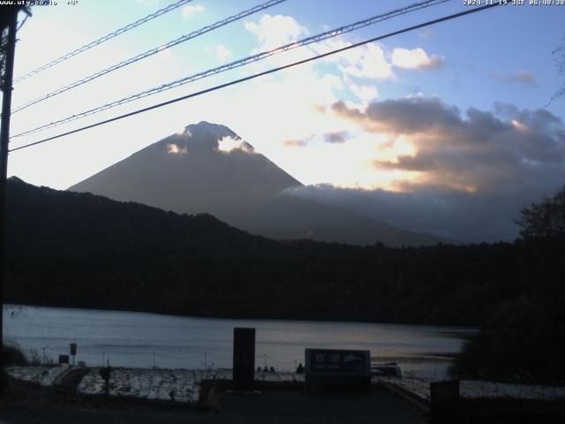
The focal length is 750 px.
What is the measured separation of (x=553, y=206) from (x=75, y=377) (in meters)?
29.6

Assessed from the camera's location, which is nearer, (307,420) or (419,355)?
(307,420)

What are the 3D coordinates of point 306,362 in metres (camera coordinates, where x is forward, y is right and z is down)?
(19.30, 0.62, 3.86)

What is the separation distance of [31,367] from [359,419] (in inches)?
449

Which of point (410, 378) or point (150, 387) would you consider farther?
point (410, 378)

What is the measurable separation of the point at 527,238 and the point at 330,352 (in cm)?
2613

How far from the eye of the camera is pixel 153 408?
15797 mm

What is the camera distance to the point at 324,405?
57.6ft

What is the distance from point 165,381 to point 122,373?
2.08 metres

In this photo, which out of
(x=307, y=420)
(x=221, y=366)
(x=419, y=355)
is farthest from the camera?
(x=419, y=355)

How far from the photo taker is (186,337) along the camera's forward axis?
7819 cm

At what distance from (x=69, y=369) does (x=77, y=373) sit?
88cm

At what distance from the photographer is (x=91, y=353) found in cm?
5569

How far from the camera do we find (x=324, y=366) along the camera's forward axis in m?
19.3

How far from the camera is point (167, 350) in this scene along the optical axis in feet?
205

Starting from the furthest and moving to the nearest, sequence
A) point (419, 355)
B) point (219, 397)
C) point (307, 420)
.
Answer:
point (419, 355) > point (219, 397) > point (307, 420)

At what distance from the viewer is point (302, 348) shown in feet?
229

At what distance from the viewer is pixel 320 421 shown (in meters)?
15.1

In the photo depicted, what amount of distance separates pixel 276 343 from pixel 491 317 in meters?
32.0

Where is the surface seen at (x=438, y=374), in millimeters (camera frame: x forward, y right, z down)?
(47969, 9945, 10339)

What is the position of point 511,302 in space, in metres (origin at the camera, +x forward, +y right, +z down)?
(47.69, 14.54, 5.74)

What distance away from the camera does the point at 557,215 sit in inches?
1607

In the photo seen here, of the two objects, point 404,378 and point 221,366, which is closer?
point 404,378
